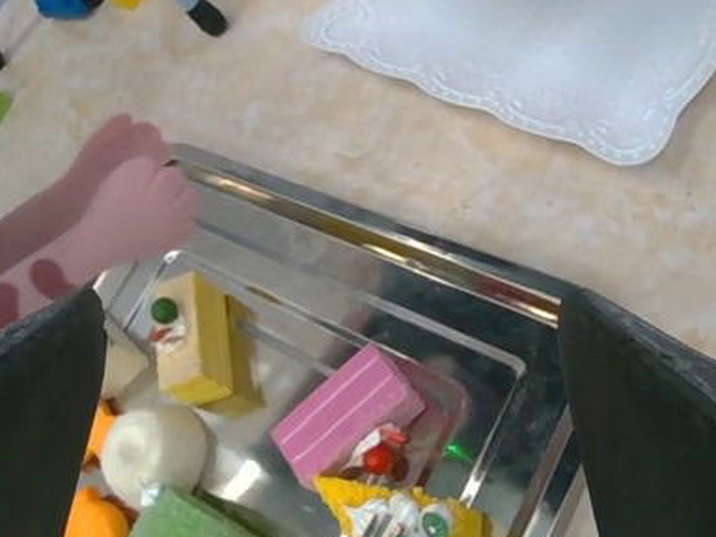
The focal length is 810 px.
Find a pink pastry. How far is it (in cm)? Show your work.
Position in the image: (366, 401)
Opposite edges: (288, 462), (401, 374)
Apparent span = √((401 − 288)² + (462 − 374)²) = 143 px
Real span ≈ 6.7 cm
Depth = focal length × real span / apparent span = 810 × 6.7 / 143 = 38.0 cm
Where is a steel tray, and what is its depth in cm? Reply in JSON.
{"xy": [344, 280], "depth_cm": 44.3}
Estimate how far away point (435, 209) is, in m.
0.44
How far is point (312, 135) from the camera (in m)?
0.51
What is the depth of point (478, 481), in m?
0.36
